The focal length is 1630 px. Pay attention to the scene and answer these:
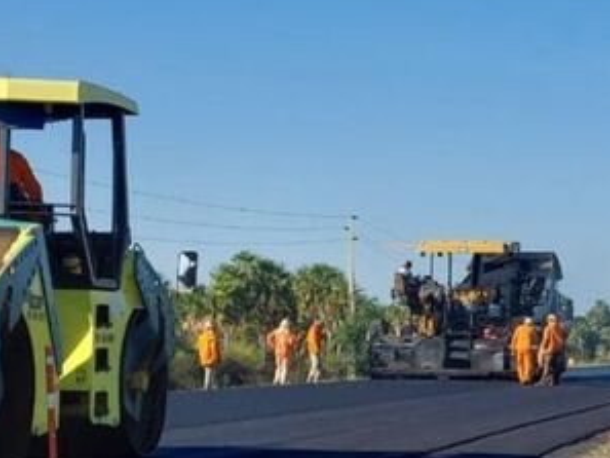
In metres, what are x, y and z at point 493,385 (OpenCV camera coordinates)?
(3.90, 3.22, 33.78)

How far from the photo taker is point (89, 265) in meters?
11.7

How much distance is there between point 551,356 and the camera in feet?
114

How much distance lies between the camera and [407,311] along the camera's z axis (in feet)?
129

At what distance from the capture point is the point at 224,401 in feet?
78.9

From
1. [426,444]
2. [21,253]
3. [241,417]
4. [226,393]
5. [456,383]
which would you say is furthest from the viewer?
[456,383]

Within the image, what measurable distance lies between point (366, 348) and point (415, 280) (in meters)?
4.63

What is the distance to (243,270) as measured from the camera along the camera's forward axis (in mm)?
50236

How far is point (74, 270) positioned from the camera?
11.7 metres

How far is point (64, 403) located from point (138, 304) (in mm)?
1287

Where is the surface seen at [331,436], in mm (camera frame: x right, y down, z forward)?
(273, 2122, 16684)

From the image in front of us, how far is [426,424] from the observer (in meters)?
19.0

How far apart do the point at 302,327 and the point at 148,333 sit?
4142 centimetres

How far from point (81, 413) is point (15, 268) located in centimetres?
154

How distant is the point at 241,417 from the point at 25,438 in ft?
29.6

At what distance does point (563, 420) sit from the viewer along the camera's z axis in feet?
68.7

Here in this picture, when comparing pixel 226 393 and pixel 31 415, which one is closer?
pixel 31 415

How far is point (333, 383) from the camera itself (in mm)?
34510

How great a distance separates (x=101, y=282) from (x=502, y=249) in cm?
2709

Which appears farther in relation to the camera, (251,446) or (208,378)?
(208,378)

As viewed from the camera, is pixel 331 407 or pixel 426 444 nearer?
pixel 426 444

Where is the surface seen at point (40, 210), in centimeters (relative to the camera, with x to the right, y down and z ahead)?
(-190, -13, 1164)

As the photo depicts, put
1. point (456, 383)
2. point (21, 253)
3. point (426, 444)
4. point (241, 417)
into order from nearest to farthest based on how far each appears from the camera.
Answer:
point (21, 253), point (426, 444), point (241, 417), point (456, 383)
